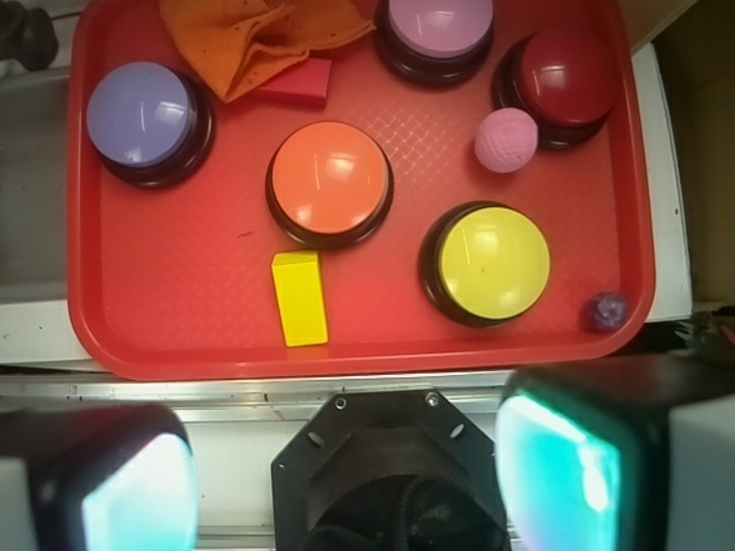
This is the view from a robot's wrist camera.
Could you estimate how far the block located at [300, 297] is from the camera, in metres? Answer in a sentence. It's 0.271 m away.
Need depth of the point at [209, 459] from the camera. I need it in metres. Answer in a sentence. It's roughly 0.270 m from the lens.
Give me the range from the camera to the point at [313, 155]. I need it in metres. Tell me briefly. Around 0.262 m.
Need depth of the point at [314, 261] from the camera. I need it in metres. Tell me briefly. 0.267 m.
